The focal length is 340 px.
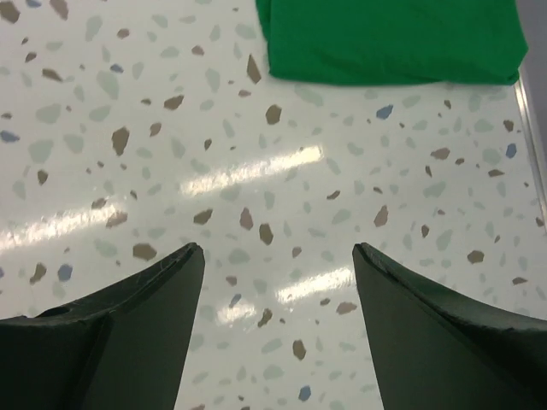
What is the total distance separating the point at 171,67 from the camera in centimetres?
30.3

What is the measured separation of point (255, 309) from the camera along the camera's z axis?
1.058 feet

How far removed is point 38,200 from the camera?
0.29 metres

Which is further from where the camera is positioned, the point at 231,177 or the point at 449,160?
the point at 449,160

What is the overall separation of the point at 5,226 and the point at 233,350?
0.23 metres

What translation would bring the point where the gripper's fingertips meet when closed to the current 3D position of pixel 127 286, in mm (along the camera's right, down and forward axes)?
(-41, 4, -56)

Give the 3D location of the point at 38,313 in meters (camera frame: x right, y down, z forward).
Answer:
(-0.216, 0.092, 0.296)

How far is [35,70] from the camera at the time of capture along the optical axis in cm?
28.8

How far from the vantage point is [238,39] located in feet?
1.02

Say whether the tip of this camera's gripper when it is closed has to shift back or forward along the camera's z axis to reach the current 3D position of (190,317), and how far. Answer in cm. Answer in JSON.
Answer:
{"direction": "back", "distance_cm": 2.1}

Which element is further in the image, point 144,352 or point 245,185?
point 245,185

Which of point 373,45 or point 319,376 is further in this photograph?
point 319,376

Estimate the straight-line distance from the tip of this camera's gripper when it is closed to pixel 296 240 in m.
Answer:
0.18

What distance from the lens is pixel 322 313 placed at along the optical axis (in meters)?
0.33

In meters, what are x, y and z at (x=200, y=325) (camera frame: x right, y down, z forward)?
(-0.075, 0.109, 0.316)

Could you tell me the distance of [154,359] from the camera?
9.3 centimetres

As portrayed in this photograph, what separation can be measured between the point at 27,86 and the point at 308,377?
0.37 m

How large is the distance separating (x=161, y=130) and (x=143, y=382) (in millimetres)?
258

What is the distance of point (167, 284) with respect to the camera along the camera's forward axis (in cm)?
10.2

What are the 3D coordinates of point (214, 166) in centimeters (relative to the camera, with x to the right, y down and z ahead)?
(-6.1, -4.1, 31.2)

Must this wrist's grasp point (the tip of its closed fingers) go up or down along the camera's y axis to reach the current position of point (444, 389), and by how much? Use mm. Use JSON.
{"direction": "down", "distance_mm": 20}

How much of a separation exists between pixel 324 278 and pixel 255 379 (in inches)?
4.69

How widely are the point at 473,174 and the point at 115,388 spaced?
0.37m

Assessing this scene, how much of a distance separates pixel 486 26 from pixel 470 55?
3.5cm

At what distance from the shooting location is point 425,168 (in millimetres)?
340
